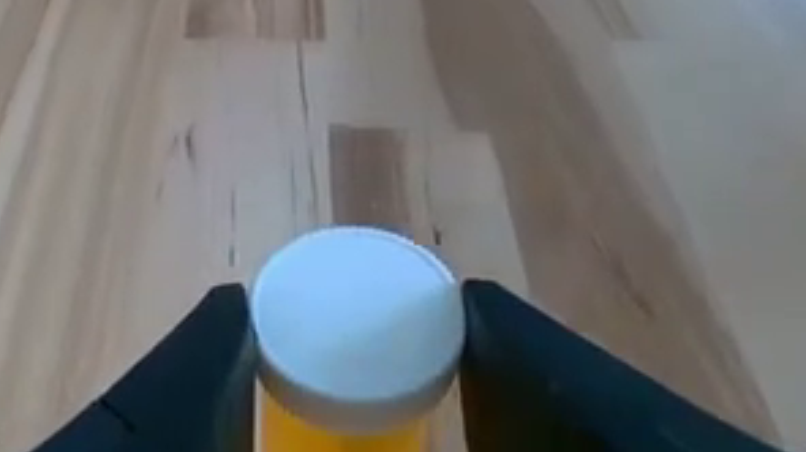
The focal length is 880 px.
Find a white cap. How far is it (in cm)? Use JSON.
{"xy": [355, 300], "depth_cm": 10.2}
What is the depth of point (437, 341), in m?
0.098
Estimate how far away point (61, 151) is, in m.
0.227
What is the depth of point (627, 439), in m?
0.066
